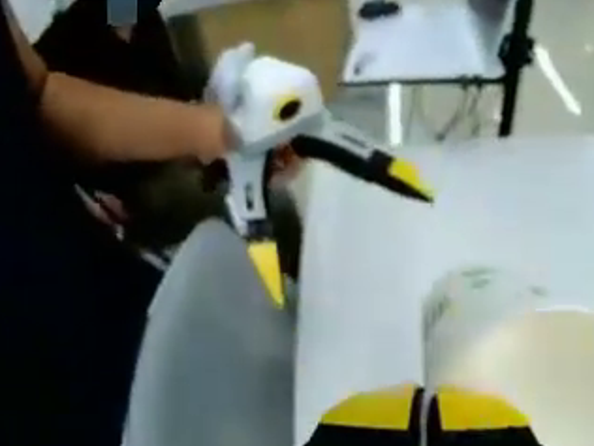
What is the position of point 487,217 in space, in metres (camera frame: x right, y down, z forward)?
(0.286, -0.008, 0.552)

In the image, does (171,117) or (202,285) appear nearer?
(171,117)

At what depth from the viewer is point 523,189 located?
0.57 metres

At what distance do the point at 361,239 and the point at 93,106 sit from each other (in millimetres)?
409

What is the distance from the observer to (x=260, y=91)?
0.29 meters

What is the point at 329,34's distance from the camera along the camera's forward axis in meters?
1.87

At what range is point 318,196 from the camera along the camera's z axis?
0.66 m

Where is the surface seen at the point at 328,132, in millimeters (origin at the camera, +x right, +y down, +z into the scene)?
(26, -80, 350)

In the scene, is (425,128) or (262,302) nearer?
(262,302)

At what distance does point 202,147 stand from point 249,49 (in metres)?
0.11

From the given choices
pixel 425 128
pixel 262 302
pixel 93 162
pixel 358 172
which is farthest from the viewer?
pixel 425 128

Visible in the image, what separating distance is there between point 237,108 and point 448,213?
0.40 meters

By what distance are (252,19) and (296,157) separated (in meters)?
1.80

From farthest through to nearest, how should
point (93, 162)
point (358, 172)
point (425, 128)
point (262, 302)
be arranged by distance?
point (425, 128)
point (262, 302)
point (93, 162)
point (358, 172)

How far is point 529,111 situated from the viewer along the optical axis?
80.40 inches

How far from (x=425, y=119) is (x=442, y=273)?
64.91 inches

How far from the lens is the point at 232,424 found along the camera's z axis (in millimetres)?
412

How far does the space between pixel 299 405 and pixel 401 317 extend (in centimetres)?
17.1

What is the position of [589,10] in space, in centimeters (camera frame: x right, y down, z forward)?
(297.2, -236.8, 297.4)

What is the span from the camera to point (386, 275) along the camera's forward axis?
20.81 inches

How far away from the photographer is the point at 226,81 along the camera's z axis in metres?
0.29

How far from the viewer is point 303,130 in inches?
13.39

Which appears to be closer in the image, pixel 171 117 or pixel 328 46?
pixel 171 117
